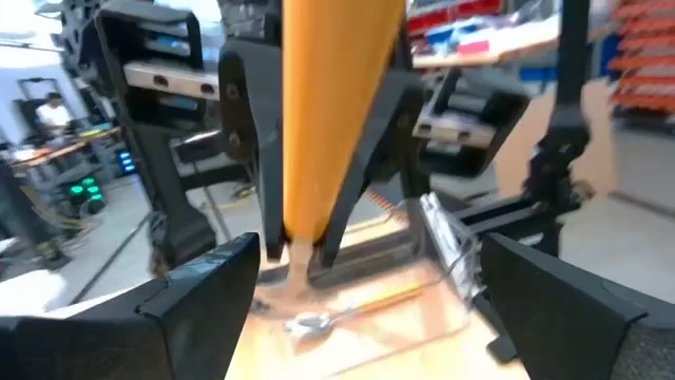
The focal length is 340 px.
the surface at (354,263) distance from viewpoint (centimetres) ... 56.1
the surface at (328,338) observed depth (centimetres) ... 42.8
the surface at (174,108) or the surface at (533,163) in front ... surface at (174,108)
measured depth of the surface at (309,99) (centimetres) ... 6.0
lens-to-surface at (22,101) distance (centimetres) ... 388.9
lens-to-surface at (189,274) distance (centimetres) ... 7.5
